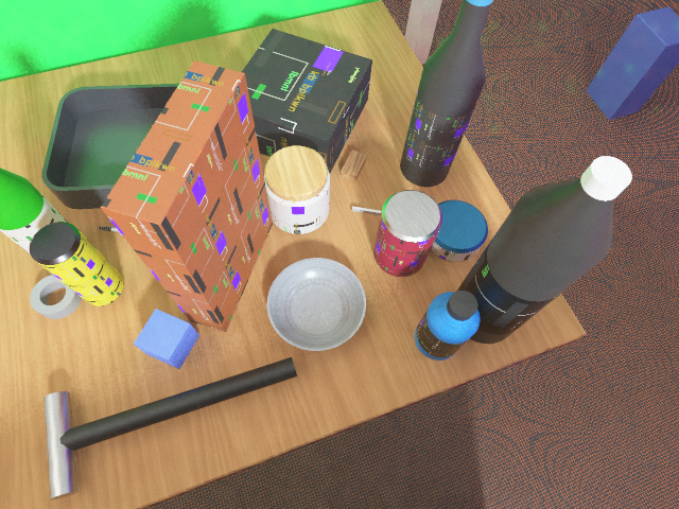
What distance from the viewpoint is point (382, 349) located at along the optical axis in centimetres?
60.2

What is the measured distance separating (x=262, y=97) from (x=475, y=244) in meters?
0.365

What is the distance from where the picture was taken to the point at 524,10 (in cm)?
230.4

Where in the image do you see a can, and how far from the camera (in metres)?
(406, 232), 0.553 metres

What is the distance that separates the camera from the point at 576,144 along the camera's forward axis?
1.935 metres

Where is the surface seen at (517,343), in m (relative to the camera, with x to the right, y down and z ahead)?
(0.232, 0.115, 0.612)

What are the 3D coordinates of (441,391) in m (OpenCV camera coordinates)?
(0.128, 0.171, 0.586)

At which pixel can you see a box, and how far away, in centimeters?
(197,195), 40.7 centimeters

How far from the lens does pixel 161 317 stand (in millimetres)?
561

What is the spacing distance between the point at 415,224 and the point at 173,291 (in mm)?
285

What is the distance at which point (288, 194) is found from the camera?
58.6cm

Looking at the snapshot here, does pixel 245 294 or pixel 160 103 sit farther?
pixel 160 103

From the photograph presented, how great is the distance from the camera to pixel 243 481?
1339 millimetres

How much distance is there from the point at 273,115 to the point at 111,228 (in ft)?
0.904

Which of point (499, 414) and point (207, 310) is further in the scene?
point (499, 414)

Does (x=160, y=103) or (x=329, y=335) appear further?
(x=160, y=103)

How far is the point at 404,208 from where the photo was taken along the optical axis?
568mm

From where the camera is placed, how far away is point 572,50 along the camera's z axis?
2.187 m

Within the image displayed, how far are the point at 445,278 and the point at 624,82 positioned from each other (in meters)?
1.727

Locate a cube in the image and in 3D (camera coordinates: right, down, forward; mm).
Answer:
[167, 338], at (-202, 99, 550)
